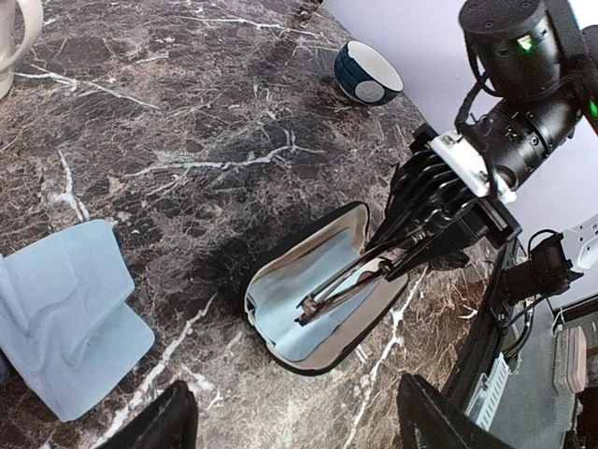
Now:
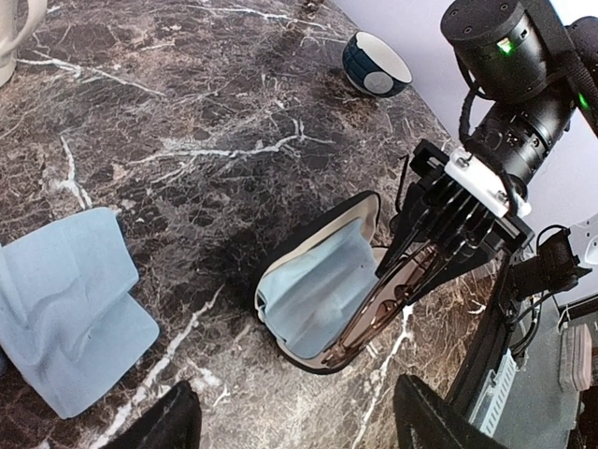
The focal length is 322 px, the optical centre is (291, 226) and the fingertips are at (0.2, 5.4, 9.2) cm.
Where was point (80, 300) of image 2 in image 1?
[79, 309]
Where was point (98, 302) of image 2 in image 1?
[96, 311]
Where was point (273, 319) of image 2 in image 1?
[263, 323]
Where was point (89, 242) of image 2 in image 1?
[86, 253]
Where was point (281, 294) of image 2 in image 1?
[271, 299]
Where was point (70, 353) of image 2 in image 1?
[70, 359]
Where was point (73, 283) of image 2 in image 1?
[72, 293]
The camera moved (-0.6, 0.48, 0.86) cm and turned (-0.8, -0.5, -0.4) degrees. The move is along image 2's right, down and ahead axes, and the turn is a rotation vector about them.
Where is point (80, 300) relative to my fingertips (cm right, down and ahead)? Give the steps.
In image 1: (79, 309)
Lens distortion: too large to triangulate
Depth ≈ 16.4 cm
Right of the camera ≈ -12.9 cm
Down from the camera ≈ 4.6 cm
Offset = (right, down, depth) - fingertips = (-12.9, 4.6, 16.4) - (0.2, 5.4, 9.2) = (-13.1, -0.8, 7.2) cm
If I closed now, would that point be between the fingertips? no
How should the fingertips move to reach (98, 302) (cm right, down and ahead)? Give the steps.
In image 1: (96, 311)
Lens distortion: too large to triangulate
Depth ≈ 16.9 cm
Right of the camera ≈ -11.8 cm
Down from the camera ≈ 4.7 cm
Offset = (right, down, depth) - fingertips = (-11.8, 4.7, 16.9) - (0.2, 5.4, 9.2) = (-12.0, -0.7, 7.7) cm
If I closed now, would that point be between the fingertips? no
